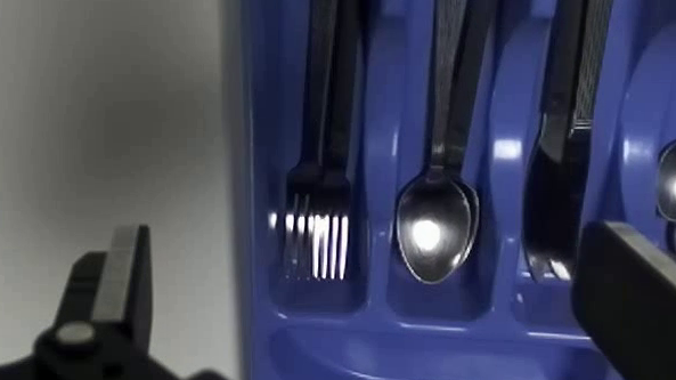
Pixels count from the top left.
<question>Say the depth of the blue tray located at (438, 365). Answer in a sentence.</question>
<answer>From the lens, the blue tray located at (438, 365) is about 51.7 cm away.</answer>
<question>How much farther from the viewer is the point at (408, 223) than the point at (247, 21)? Answer in a sentence.</question>
<answer>The offset in depth of the point at (408, 223) relative to the point at (247, 21) is 7.6 cm.</answer>
<question>please estimate depth for the point at (626, 147)
Answer in a sentence.</question>
<answer>The point at (626, 147) appears at a camera distance of 45.0 cm.</answer>
<question>distance between the blue tray located at (438, 365) and the point at (344, 300)? Answer in a sentence.</question>
<answer>The direct distance between the blue tray located at (438, 365) and the point at (344, 300) works out to 7.7 cm.</answer>
<question>how far away is the point at (519, 128) from the camera in this shot
Answer in a sentence.</question>
<answer>Seen from the camera, the point at (519, 128) lies at a depth of 44.7 cm.</answer>
<question>How far does the camera sit from the point at (286, 237)? Answer in a sentence.</question>
<answer>Measured from the camera, the point at (286, 237) is 47.9 cm away.</answer>
